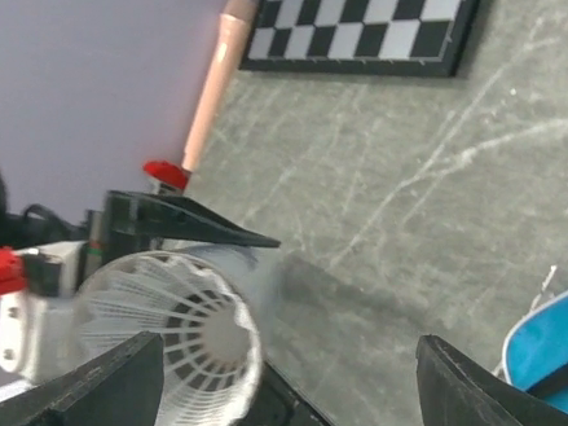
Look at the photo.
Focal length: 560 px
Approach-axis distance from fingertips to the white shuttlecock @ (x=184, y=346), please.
roughly 1.0 in
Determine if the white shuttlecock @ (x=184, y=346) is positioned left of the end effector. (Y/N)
Y
